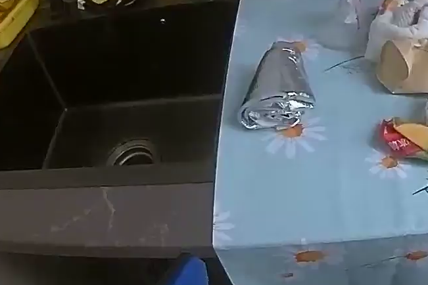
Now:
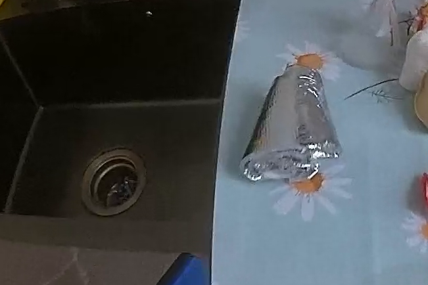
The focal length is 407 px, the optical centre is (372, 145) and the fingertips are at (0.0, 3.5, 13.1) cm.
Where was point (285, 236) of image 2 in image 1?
[273, 167]
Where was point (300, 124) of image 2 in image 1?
[283, 81]
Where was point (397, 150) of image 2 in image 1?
[363, 106]
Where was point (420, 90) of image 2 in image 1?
[380, 61]
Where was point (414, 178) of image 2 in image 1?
[376, 125]
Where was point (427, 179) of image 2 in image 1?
[385, 123]
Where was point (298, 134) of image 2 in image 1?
[282, 87]
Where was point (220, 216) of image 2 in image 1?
[222, 156]
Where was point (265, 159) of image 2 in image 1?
[258, 108]
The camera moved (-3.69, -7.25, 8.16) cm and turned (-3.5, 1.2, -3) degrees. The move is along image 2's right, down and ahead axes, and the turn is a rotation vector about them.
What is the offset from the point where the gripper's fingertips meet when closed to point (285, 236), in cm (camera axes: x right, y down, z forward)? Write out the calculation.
Same point in image 1: (273, 167)
Lens distortion: small
Without the rotation = (273, 167) rotated by (3.5, -1.2, 3) degrees = (264, 137)
Parallax in y = 137 - 236 = -99 px
Pixels from centre = 137 - 145 = -8 px
Depth = (focal length * move down - pixels from centre * move ahead) / parallax = (407 * (-7.25) - (-8) * 8.16) / (-99) = (-2950.75 - (-65.28)) / (-99) = -2885.47 / (-99) = 29.1 cm
Right of the camera ~ -6.4 cm
Down from the camera ~ 6.7 cm
From the fingertips = (right, down, depth) - fingertips = (-6.4, 6.7, 29.1) - (0.0, 3.5, 13.1) = (-6.4, 3.2, 16.0) cm
Between the fingers? no
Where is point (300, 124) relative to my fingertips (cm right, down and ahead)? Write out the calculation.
Same point in image 1: (283, 81)
Lens distortion: small
Without the rotation = (283, 81) rotated by (3.5, -1.2, 3) degrees = (277, 50)
Parallax in y = 50 - 124 = -74 px
Pixels from centre = 50 - 145 = -95 px
Depth = (focal length * move down - pixels from centre * move ahead) / parallax = (407 * (-7.25) - (-95) * 8.16) / (-74) = (-2950.75 - (-775.2)) / (-74) = -2175.55 / (-74) = 29.4 cm
Right of the camera = (x - centre x) * depth / focal length = (300 - 372) * 29.4 / 407 = -5.2 cm
Down from the camera = (y - centre y) * depth / focal length = (124 - 145) * 29.4 / 407 = -1.5 cm
From the fingertips = (right, down, depth) - fingertips = (-5.2, -1.5, 29.4) - (0.0, 3.5, 13.1) = (-5.2, -5.0, 16.3) cm
Between the fingers? no
